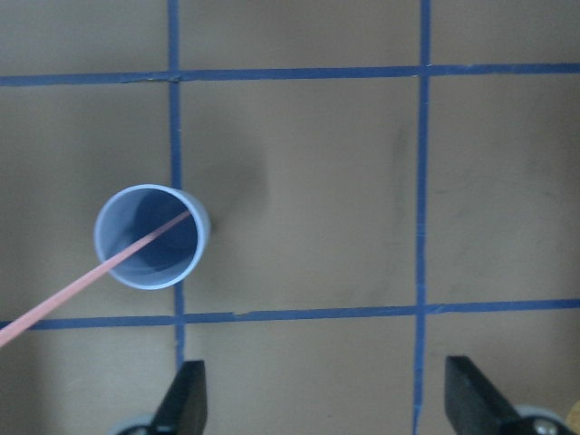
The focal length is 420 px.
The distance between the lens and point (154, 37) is 40 cm.
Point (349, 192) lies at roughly 42 cm from the camera.
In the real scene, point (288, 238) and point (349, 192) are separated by 8 cm, point to point.
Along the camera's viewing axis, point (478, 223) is 42 cm out.
